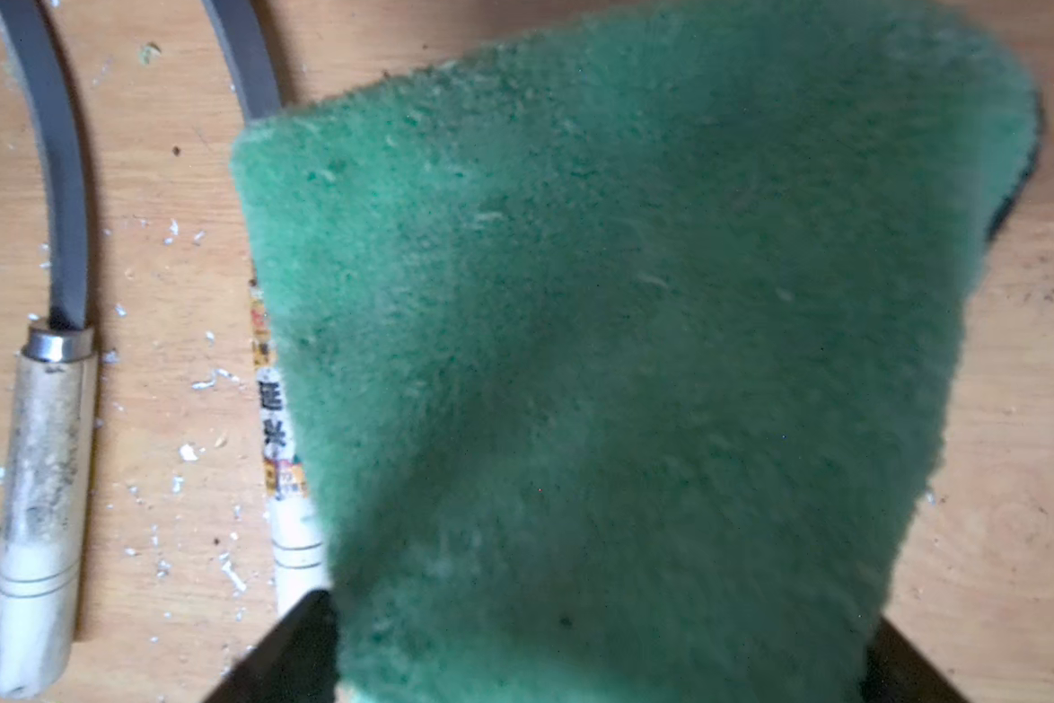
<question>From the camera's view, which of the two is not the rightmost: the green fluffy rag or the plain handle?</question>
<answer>the plain handle</answer>
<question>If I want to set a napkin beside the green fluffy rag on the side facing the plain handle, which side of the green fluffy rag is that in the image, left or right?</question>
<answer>left</answer>
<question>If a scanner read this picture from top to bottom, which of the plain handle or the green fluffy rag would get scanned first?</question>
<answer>the green fluffy rag</answer>
